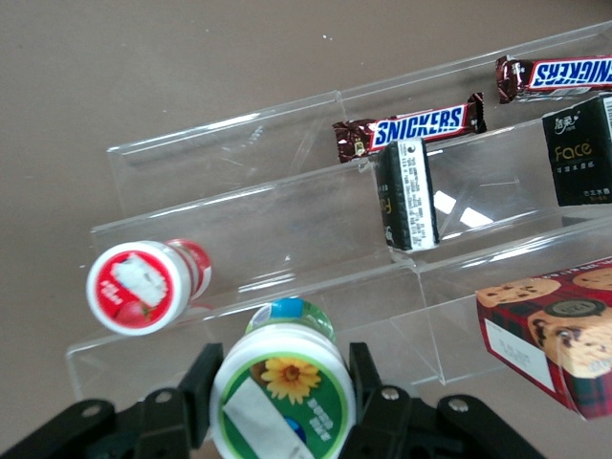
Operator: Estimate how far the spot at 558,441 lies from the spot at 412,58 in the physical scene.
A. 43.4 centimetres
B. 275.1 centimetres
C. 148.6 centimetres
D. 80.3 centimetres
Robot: A.
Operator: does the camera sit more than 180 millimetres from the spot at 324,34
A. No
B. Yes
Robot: B.
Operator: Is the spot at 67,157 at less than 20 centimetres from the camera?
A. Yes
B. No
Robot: B.
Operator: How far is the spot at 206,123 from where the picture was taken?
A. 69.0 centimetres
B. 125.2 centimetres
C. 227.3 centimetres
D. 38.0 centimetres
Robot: D.
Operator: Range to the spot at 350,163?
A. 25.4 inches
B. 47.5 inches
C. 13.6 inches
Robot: C.
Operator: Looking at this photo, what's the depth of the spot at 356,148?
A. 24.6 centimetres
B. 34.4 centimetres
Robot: B.
